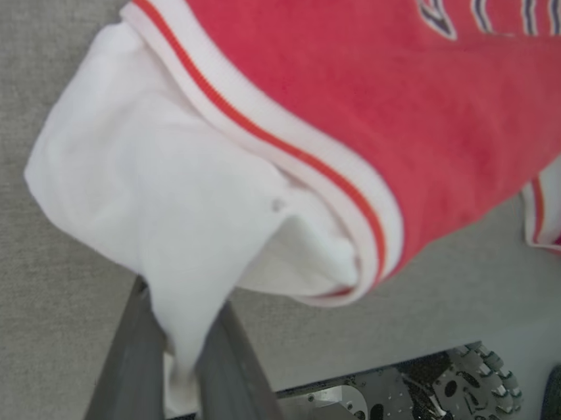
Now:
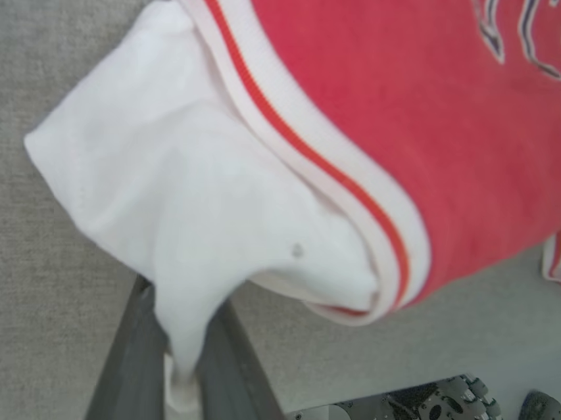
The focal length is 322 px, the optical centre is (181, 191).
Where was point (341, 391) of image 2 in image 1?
[329, 366]
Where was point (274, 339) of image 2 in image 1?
[254, 318]
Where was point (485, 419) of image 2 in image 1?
[502, 392]
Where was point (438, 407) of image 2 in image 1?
[453, 383]
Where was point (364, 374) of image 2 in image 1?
[350, 348]
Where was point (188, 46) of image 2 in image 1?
[140, 60]
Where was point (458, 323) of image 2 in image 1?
[441, 295]
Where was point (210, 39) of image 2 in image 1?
[159, 52]
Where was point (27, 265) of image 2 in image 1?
[20, 263]
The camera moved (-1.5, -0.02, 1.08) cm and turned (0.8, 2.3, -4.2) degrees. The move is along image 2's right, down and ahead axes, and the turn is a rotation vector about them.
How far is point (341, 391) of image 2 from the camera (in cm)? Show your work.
Same point in image 1: (329, 366)
Lens distortion: small
Without the rotation = (329, 366) rotated by (-0.8, -2.3, 4.2) degrees = (302, 379)
Parallax in x = 302 - 341 = -39 px
Pixels from centre = 302 - 181 = 121 px
Depth = (focal length * move right - pixels from centre * move ahead) / parallax = (322 * (-1.5) - 121 * 1.08) / (-39) = (-483 - 130.68) / (-39) = -613.68 / (-39) = 15.7 cm
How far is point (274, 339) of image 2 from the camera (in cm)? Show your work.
Same point in image 1: (254, 318)
Lens distortion: small
Without the rotation = (254, 318) rotated by (-0.8, -2.3, 4.2) degrees = (231, 327)
Parallax in x = 231 - 274 = -43 px
Pixels from centre = 231 - 181 = 50 px
Depth = (focal length * move right - pixels from centre * move ahead) / parallax = (322 * (-1.5) - 50 * 1.08) / (-43) = (-483 - 54) / (-43) = -537 / (-43) = 12.5 cm
